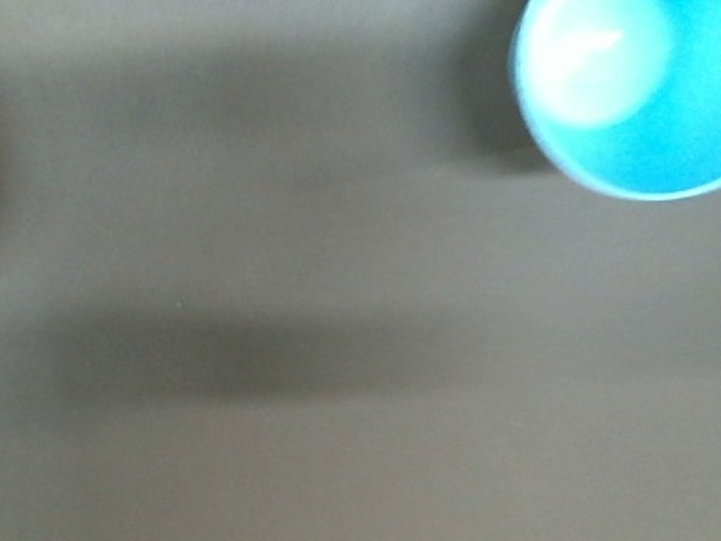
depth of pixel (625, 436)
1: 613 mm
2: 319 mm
2: 319 mm

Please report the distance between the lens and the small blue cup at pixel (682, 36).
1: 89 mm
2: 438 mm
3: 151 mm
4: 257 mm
4: 257 mm

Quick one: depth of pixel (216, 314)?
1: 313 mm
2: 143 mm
1: 313 mm

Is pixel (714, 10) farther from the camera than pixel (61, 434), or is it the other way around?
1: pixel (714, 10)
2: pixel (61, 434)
2: pixel (61, 434)

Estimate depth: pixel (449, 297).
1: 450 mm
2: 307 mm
2: 307 mm

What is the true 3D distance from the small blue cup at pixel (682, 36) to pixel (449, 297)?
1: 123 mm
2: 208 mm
1: 123 mm

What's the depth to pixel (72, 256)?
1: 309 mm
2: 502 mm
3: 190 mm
1: 309 mm

